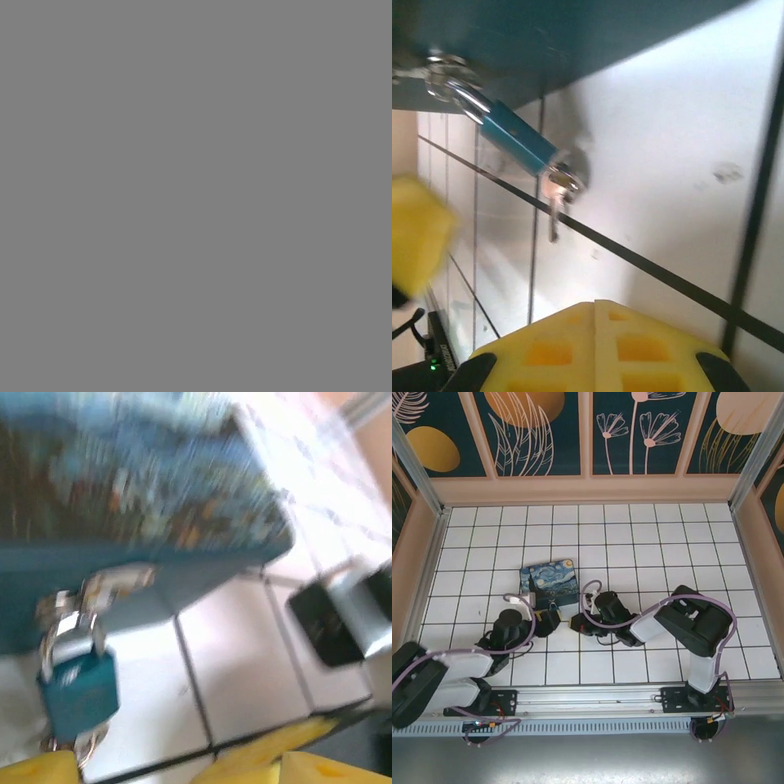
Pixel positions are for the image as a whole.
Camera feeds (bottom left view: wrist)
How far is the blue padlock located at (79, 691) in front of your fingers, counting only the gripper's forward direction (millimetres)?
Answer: Approx. 28 millimetres.
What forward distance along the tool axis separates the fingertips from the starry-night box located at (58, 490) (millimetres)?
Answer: Close to 17 millimetres.
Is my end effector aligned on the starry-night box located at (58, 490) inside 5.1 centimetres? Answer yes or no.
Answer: no
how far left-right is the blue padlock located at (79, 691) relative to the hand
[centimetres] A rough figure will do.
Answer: It's 3 centimetres left.
